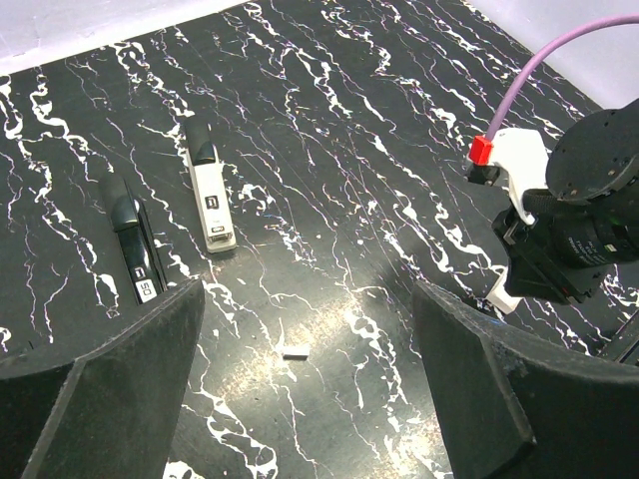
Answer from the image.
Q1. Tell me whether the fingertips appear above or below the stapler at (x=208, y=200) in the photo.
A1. below

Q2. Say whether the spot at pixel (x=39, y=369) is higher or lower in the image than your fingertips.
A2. lower

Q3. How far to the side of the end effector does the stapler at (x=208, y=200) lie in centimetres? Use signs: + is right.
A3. -11

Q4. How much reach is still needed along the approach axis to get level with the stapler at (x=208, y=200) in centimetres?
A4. 21

